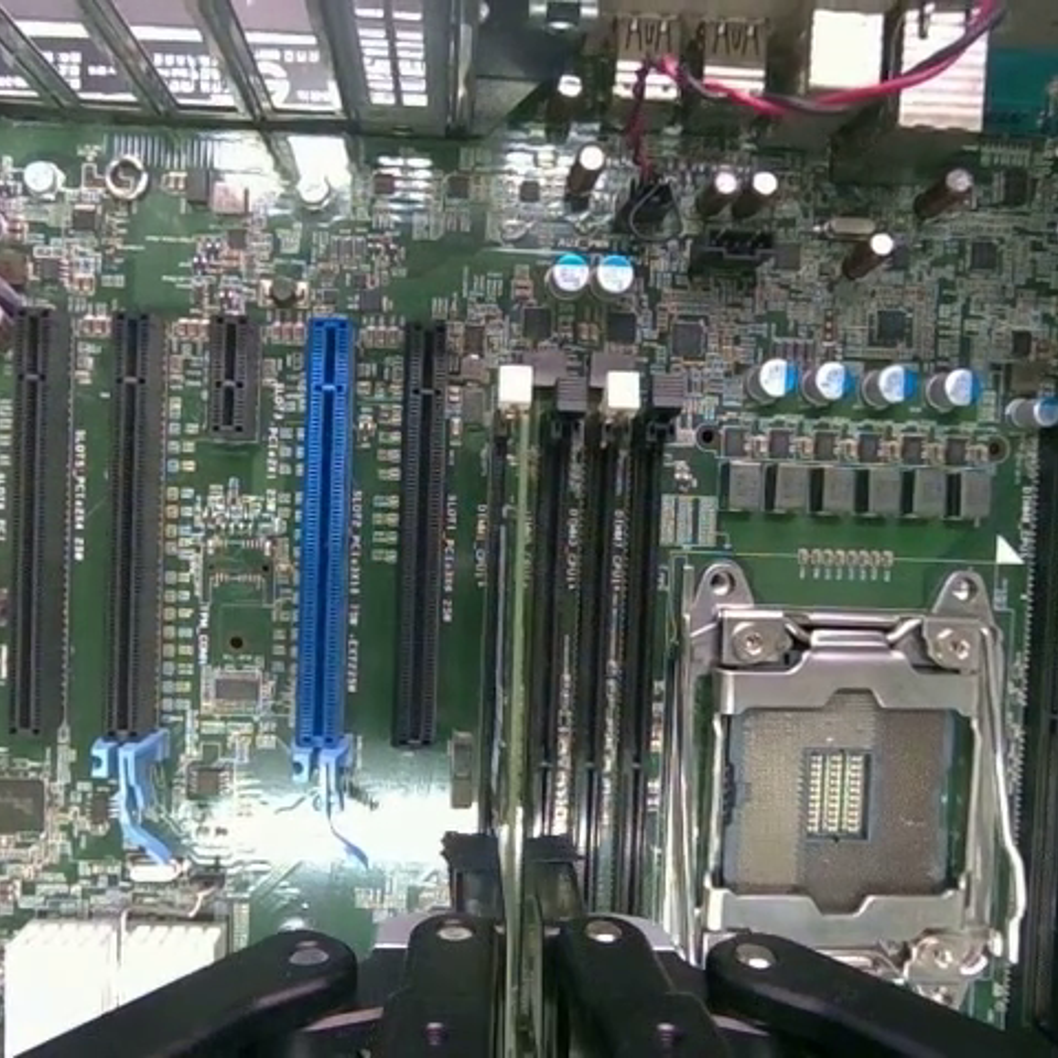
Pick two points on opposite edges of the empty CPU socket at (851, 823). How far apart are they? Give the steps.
True size ≈ 7.8 cm
Opposite edges: (839, 606), (858, 948)
Apparent size = √((858 − 839)² + (948 − 606)²) = 343 px
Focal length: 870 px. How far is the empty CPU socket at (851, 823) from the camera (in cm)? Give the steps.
Distance from the camera = focal length × true size / apparent size = 870 × 7.8 / 343 = 19.8 cm
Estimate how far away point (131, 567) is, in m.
0.190
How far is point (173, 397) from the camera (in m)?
0.193
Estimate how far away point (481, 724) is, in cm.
19.7
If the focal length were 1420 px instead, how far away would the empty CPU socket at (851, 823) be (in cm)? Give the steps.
Distance from the camera = focal length × true size / apparent size = 1420 × 7.8 / 343 = 32.3 cm
